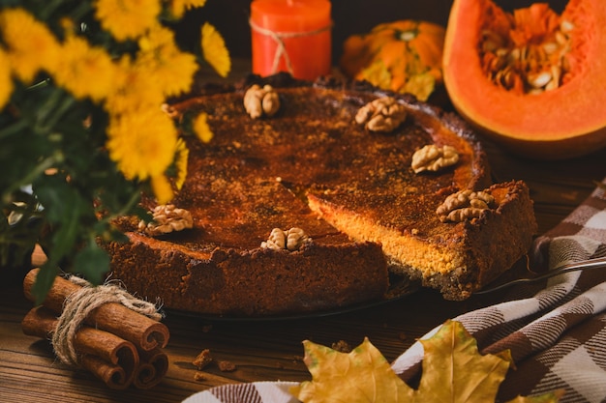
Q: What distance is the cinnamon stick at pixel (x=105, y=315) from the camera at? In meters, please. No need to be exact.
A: 0.65m
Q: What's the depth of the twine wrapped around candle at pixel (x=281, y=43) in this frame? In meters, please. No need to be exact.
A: 0.94m
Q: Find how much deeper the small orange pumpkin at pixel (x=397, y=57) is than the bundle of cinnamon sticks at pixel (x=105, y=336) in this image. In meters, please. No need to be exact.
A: 0.31m
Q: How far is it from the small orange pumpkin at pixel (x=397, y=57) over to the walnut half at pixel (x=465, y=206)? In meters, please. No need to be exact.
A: 0.26m
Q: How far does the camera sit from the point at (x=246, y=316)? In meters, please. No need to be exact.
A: 0.68m
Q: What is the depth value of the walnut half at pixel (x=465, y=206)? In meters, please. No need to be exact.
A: 0.71m
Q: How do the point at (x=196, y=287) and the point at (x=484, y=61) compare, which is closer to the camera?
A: the point at (x=196, y=287)
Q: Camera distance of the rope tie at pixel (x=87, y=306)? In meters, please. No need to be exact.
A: 0.65m
